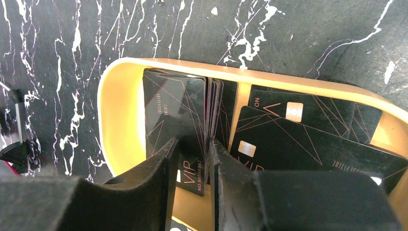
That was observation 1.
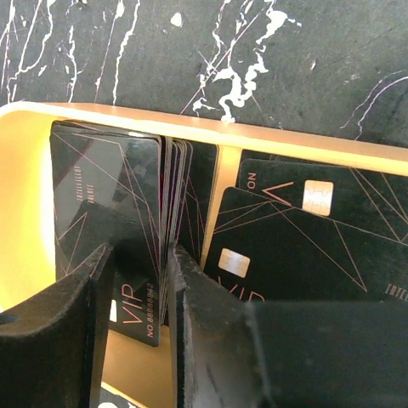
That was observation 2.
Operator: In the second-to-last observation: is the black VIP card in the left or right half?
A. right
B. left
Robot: A.
